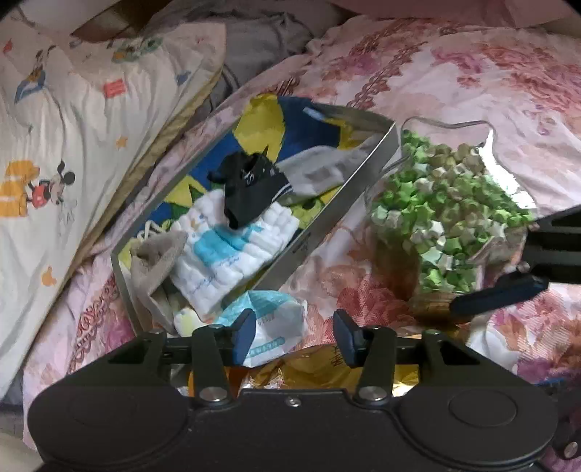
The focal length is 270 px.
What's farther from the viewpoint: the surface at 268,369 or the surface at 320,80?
Looks like the surface at 320,80.

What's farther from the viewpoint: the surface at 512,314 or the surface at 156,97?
Looks like the surface at 156,97.

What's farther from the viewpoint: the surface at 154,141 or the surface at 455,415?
Looks like the surface at 154,141.

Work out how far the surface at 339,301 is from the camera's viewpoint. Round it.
About 0.22 metres from the camera.

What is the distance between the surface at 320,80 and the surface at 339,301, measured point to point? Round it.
roughly 0.40 metres

